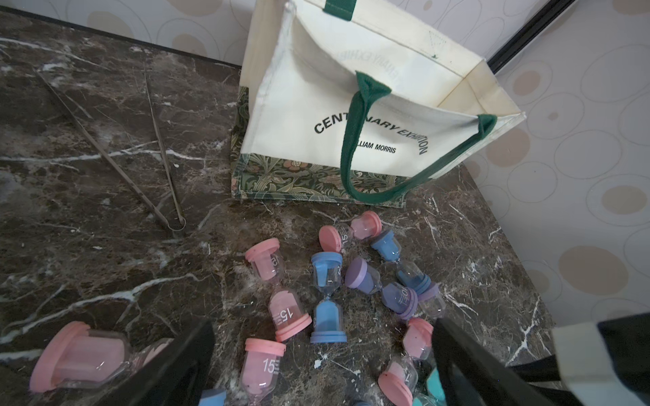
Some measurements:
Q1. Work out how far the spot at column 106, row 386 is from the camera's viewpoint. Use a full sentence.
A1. Relative to the camera, the spot at column 106, row 386 sits at a depth of 19.4 cm.

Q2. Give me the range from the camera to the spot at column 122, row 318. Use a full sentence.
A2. The spot at column 122, row 318 sits 21.7 cm from the camera.

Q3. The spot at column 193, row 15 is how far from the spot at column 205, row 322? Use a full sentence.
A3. The 3D distance between the spot at column 205, row 322 and the spot at column 193, row 15 comes to 49.2 cm.

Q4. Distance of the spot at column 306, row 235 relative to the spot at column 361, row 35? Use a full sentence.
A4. The spot at column 306, row 235 lies at a distance from the spot at column 361, row 35 of about 26.8 cm.

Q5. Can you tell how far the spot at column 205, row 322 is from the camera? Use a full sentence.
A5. The camera is separated from the spot at column 205, row 322 by 9.1 cm.

